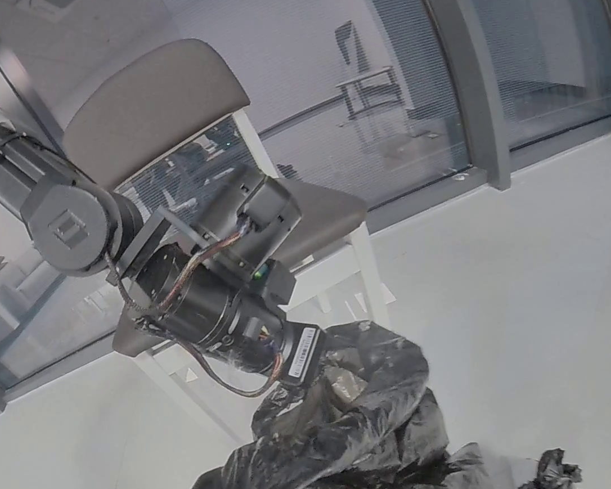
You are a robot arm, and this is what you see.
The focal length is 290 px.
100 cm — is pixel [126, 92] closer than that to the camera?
Yes

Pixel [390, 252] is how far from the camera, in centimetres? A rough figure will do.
105

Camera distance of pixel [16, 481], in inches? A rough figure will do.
20

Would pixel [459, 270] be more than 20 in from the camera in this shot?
Yes

